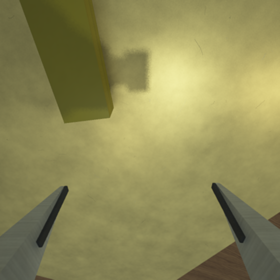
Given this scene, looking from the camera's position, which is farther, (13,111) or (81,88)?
(13,111)

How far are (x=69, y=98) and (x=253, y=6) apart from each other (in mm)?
226

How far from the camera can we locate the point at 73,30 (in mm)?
161

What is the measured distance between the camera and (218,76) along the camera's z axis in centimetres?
21.9

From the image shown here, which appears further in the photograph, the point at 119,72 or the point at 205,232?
the point at 205,232

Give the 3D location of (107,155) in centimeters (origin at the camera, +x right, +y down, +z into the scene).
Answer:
(-5.3, 2.6, 27.5)

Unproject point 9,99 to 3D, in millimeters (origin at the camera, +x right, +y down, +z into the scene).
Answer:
(-176, -55, 230)

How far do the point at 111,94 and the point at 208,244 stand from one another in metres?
0.405

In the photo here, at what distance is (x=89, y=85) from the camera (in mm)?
185

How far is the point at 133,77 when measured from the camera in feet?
0.716

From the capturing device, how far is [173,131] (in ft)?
0.839

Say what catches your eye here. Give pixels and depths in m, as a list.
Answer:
- block [71, 56]: 0.171 m

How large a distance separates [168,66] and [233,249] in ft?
6.610

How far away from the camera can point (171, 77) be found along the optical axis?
218 millimetres

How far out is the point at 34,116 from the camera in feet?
0.793

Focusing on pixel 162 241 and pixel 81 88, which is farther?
pixel 162 241

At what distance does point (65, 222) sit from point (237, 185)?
1.143ft

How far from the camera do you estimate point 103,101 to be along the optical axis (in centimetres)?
19.3
